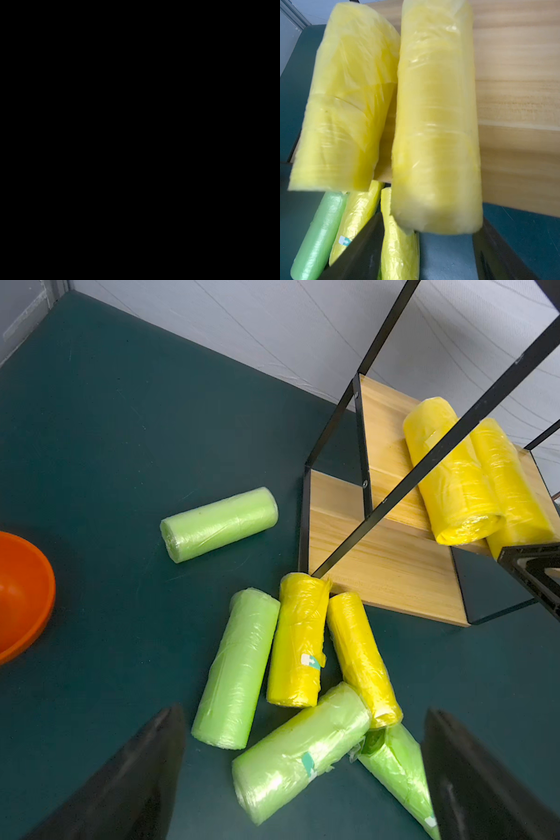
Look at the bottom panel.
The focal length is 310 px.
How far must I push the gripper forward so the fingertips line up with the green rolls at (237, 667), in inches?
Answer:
Depth-wise, along the approach, the green rolls at (237, 667) lies in front of the fingers by 6.3 in.
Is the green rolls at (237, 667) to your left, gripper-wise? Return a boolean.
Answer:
true
